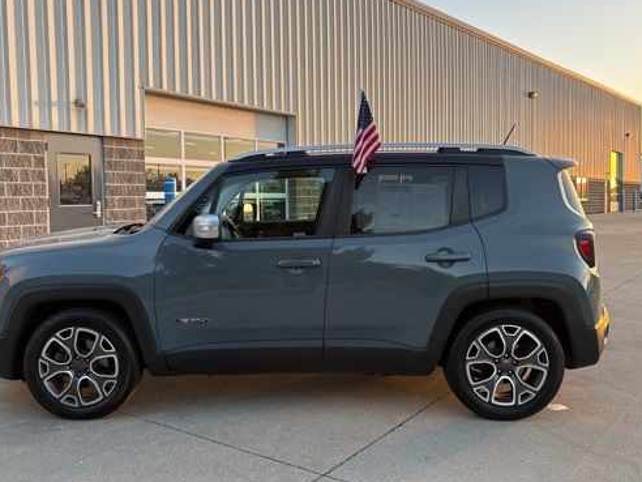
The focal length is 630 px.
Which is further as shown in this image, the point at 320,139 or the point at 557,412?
the point at 320,139

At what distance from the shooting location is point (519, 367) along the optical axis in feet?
13.9

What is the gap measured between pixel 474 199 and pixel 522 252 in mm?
477

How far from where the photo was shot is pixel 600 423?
428 cm

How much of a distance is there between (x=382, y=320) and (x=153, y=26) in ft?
31.4

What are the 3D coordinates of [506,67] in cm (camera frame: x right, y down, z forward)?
(766, -716, 2602)

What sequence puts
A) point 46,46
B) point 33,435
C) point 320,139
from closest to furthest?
1. point 33,435
2. point 46,46
3. point 320,139

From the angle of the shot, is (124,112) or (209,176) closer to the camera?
(209,176)

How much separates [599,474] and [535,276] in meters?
1.25

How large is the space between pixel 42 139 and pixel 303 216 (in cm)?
775

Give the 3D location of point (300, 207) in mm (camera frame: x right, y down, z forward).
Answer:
(-141, -234, 4312)

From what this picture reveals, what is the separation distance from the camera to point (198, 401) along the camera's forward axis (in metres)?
4.63

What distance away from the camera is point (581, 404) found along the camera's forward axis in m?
4.64

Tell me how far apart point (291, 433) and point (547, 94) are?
97.7 feet

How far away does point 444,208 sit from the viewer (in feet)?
14.1

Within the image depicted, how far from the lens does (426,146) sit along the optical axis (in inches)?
176

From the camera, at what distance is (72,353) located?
418cm

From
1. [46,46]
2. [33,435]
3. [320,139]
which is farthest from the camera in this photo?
[320,139]

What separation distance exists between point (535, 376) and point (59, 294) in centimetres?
323

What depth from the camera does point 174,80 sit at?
12.3 metres

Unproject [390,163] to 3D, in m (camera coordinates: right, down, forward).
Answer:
(0.48, -0.53, 4.35)

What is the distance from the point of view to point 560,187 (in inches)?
171
